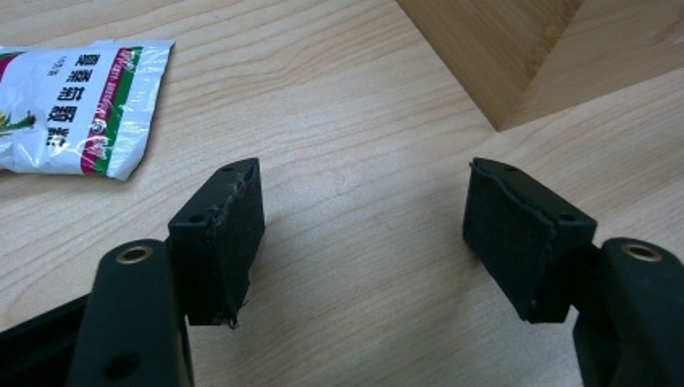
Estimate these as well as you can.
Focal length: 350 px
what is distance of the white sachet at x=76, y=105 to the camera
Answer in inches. ~4.4 inches.
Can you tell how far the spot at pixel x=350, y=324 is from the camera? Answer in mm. ~94 millimeters.
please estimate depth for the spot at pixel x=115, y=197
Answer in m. ~0.108 meters.
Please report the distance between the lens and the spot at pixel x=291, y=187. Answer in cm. ~11.1 centimeters.
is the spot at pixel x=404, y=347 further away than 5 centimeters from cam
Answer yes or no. Yes.
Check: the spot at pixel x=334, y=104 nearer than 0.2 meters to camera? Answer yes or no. Yes.
